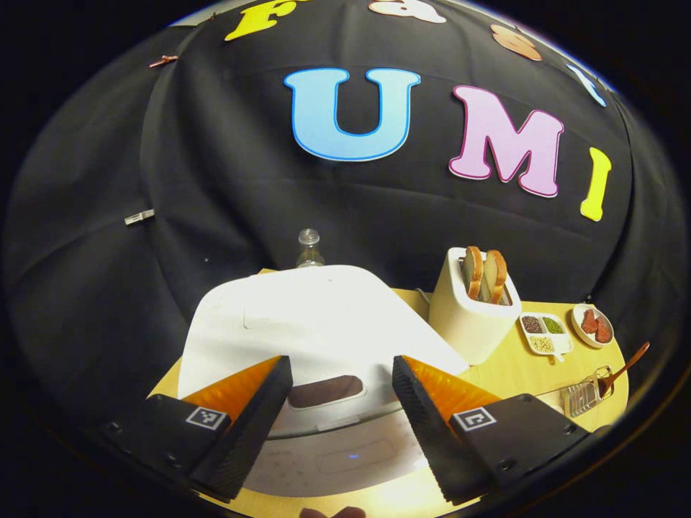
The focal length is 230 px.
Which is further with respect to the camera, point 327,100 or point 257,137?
point 257,137

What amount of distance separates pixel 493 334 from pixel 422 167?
440 mm

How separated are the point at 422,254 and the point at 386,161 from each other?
0.295 meters

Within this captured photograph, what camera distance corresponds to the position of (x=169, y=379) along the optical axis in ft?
0.924

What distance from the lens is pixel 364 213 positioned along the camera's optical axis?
0.574 m

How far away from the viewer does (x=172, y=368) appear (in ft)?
1.013

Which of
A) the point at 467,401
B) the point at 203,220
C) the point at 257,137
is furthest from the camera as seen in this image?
the point at 203,220

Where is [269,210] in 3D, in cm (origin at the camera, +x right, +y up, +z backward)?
(-20.9, 15.3, -60.0)

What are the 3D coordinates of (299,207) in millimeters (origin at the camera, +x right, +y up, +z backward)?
(-122, 155, -587)

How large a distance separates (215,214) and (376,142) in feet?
1.716

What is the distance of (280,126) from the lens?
0.482 meters

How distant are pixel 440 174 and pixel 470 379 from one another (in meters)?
0.513

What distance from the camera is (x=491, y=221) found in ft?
1.732

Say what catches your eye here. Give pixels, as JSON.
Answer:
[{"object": "white rice cooker", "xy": [309, 324]}, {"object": "glass bottle", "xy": [308, 249]}, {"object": "dark oval lid button", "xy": [326, 392]}]

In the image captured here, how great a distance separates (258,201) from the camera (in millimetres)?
589

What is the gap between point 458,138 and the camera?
44.1 cm

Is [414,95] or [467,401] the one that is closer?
[467,401]

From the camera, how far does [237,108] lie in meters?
0.449
